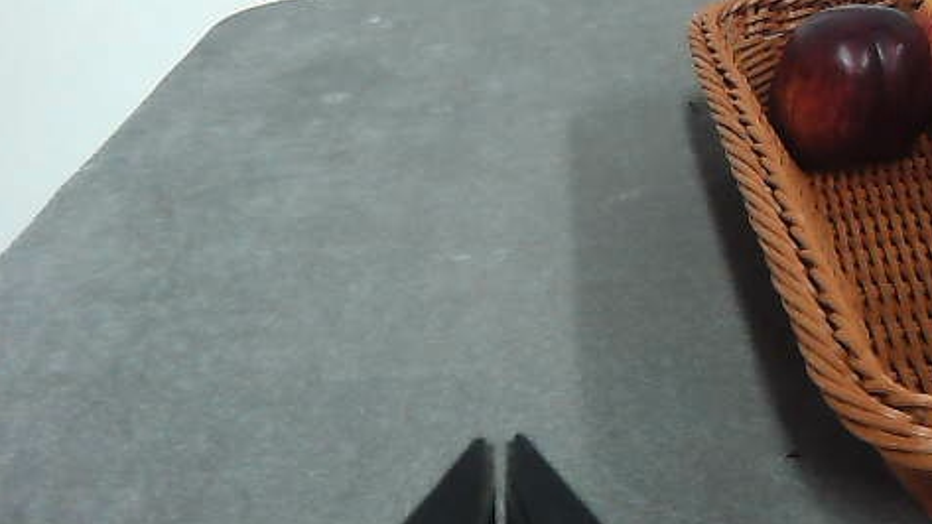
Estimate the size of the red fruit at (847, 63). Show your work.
True size ≈ 6.2 cm
Edge pixels: (842, 6), (856, 161)
Size in pixels = √((856 - 842)² + (161 - 6)²) = 156 px
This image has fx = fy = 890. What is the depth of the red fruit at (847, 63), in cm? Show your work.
Depth = focal length × true size / size in pixels = 890 × 6.2 / 156 = 35.4 cm
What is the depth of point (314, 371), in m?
0.33
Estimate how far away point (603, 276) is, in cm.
35.2
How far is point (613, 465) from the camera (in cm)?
27.0
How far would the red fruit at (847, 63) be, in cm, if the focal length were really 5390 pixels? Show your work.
Depth = focal length × true size / size in pixels = 5390 × 6.2 / 156 = 214.2 cm
